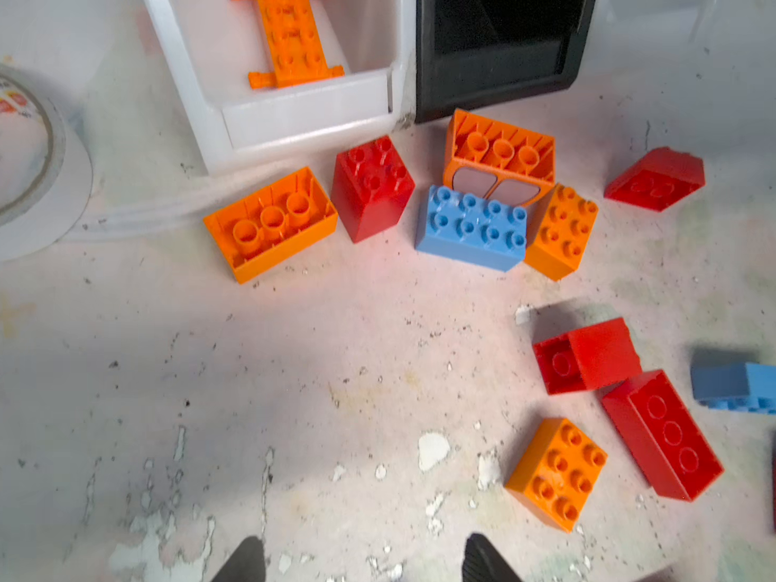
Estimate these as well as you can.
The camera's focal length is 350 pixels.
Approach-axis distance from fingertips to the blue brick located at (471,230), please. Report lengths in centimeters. 15.2 cm
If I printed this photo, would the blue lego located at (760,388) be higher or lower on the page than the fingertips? higher
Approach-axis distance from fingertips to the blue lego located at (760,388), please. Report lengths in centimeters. 11.5 cm
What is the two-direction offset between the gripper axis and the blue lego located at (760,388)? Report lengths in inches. 9.4 in to the right, then 1.3 in down
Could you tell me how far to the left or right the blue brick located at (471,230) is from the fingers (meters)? 0.064 m to the right
